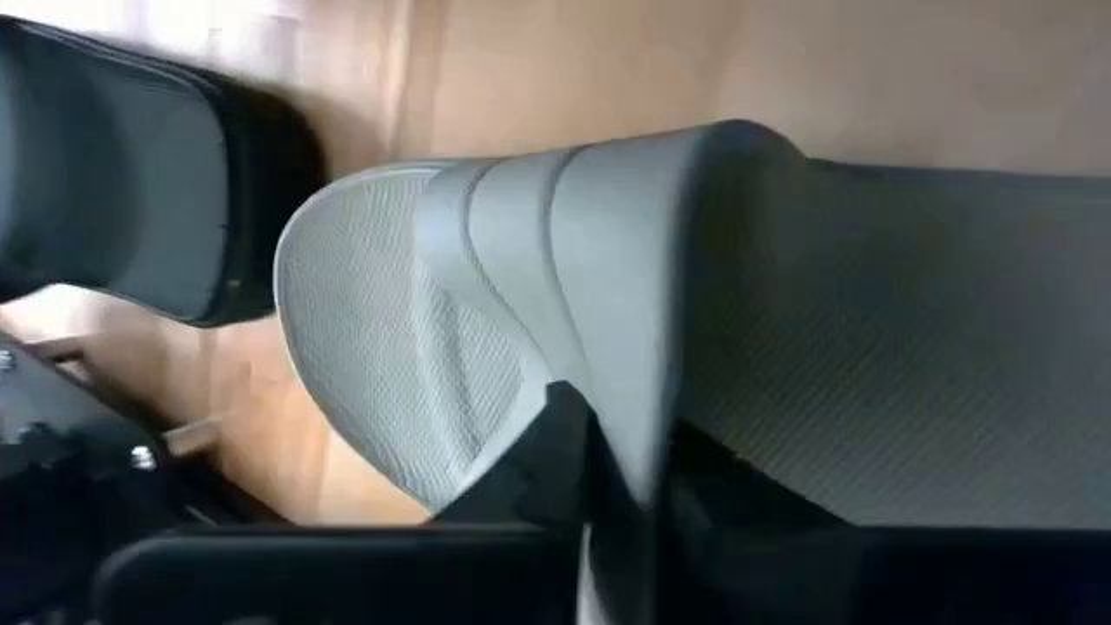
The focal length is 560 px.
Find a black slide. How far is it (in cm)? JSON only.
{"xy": [164, 162], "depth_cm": 18.2}
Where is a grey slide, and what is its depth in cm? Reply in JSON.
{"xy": [846, 311], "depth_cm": 11.5}
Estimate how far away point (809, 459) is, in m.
0.122
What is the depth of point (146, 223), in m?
0.191
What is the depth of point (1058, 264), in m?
0.103
